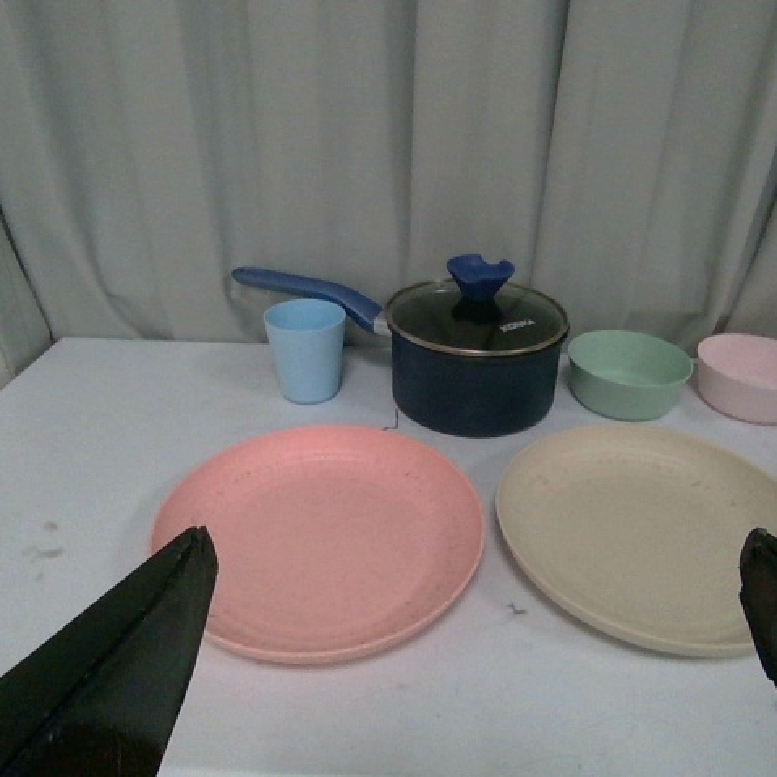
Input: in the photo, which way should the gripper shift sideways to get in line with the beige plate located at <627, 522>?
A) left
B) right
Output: B) right
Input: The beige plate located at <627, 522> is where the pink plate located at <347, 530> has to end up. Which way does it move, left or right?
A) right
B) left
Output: A) right
